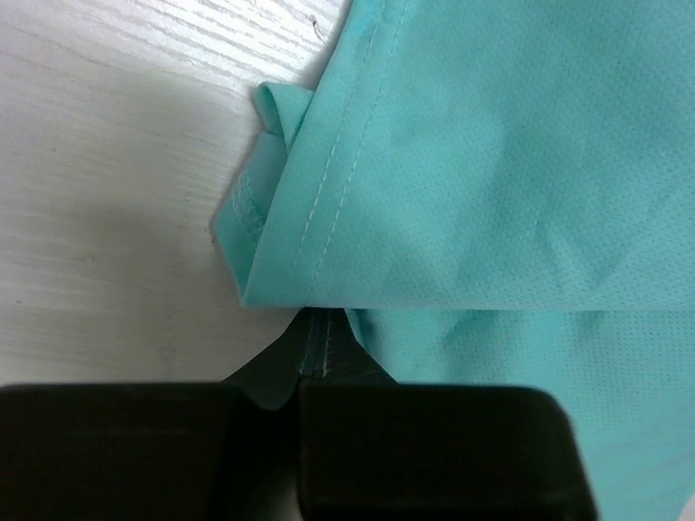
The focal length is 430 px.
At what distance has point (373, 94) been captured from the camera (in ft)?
0.38

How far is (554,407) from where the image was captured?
3.4cm

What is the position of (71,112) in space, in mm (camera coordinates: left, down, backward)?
(67, -38, -105)

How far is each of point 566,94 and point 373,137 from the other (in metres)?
0.05

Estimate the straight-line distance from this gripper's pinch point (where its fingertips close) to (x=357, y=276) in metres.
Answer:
0.04

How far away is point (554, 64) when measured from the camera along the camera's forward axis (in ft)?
0.37

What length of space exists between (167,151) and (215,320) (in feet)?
0.18

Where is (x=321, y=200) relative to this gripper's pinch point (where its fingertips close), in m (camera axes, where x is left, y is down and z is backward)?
(-0.001, -0.034, 0.037)

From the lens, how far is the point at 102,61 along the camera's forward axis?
0.10 meters

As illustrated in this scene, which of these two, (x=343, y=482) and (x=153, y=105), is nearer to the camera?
(x=343, y=482)

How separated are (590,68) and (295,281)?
9.5cm

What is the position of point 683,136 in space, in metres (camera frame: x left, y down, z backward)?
(-0.084, -0.031, -0.102)

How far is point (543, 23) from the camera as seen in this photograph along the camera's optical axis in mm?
113

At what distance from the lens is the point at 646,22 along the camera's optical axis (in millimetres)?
102

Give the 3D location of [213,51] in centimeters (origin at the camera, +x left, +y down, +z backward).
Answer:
(3.3, -5.6, -11.1)

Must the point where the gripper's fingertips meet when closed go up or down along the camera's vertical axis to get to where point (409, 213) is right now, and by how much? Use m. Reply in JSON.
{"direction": "up", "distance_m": 0.030}

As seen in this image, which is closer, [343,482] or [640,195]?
[343,482]

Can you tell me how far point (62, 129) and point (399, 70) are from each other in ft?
0.29

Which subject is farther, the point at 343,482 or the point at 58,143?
the point at 58,143

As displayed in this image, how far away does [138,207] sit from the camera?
11.8cm

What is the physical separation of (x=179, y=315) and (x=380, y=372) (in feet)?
0.25

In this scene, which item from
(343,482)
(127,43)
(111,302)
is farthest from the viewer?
(111,302)

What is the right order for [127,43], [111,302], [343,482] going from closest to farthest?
[343,482] → [127,43] → [111,302]

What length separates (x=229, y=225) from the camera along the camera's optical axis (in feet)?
0.41

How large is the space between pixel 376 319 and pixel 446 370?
1.23 inches

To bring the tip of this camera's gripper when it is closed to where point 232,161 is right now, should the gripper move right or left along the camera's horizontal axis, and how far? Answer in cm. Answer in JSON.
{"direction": "left", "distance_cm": 2.5}

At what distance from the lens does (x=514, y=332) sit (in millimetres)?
138
